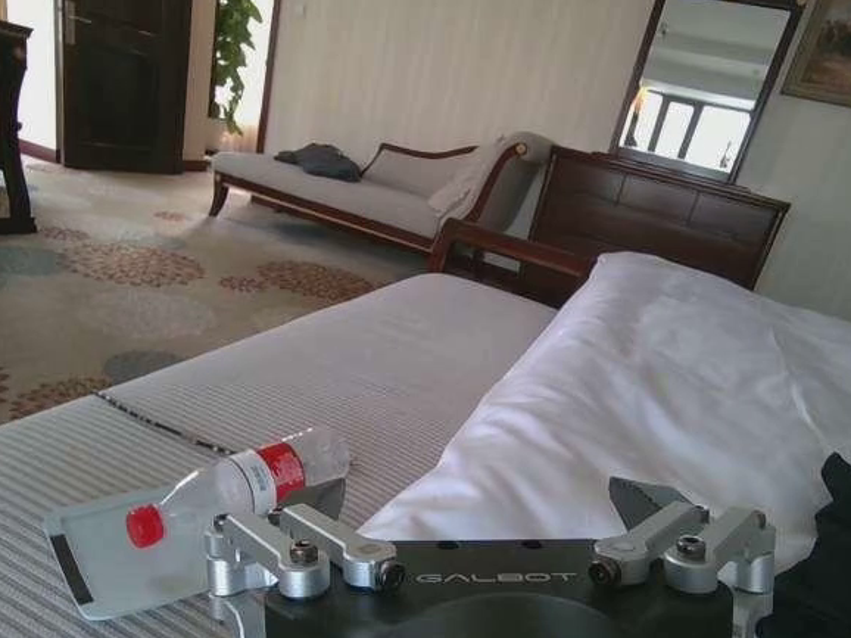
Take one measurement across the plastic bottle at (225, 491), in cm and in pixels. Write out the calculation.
Physical size ≈ 21.4 cm
Opposite edges: (126, 526), (347, 449)
Apparent size = √((347 − 126)² + (526 − 449)²) = 234 px
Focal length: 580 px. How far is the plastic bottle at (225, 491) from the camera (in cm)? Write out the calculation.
Distance = focal length × physical size ÷ apparent size = 580 × 21.4 ÷ 234 = 53.0 cm
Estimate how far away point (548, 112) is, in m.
3.360
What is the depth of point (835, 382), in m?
0.838
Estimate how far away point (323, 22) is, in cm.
368.7
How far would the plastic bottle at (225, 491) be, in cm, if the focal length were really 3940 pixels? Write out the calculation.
Distance = focal length × physical size ÷ apparent size = 3940 × 21.4 ÷ 234 = 360.3 cm
